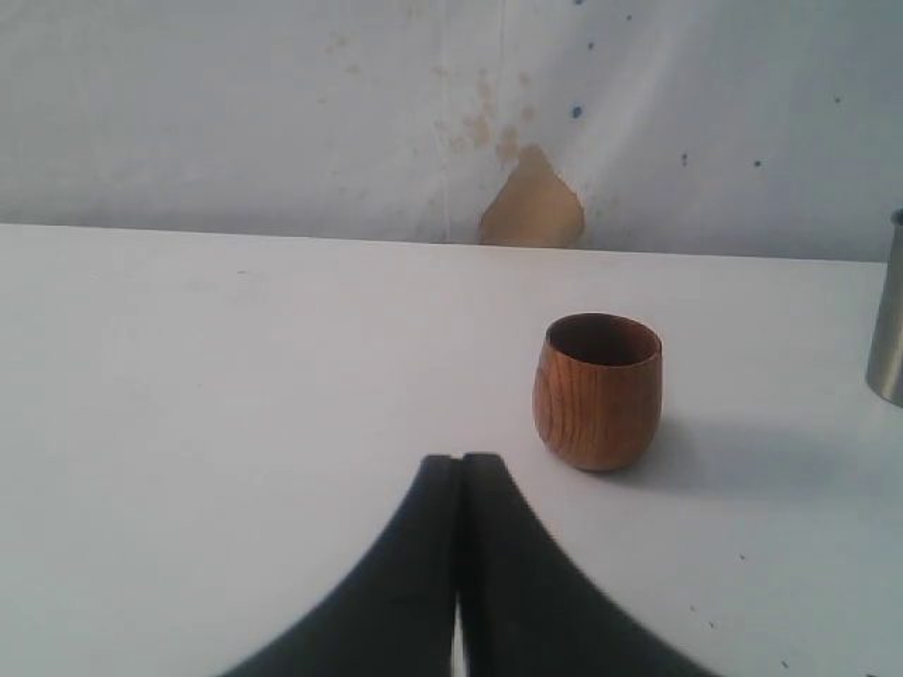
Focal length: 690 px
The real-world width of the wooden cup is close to 7.2 cm.
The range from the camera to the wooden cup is 38.1 cm.
